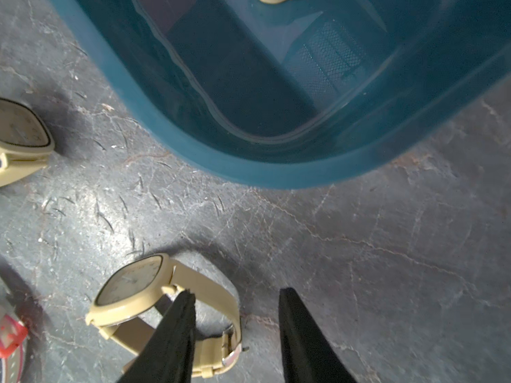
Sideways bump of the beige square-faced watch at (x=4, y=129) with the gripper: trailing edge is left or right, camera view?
Right
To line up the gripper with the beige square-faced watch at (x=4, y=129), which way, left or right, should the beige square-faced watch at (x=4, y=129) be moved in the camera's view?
Right
